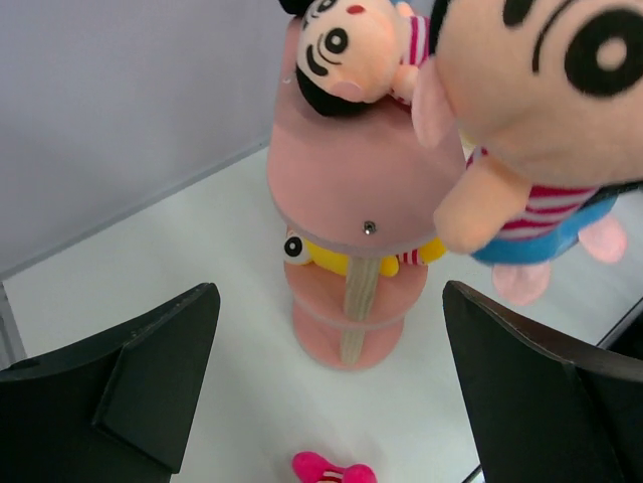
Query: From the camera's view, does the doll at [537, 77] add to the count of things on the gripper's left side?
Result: no
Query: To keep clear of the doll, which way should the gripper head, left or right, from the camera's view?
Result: left
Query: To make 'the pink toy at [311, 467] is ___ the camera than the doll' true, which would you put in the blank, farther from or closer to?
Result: farther from
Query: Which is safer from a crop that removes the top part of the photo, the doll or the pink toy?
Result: the pink toy
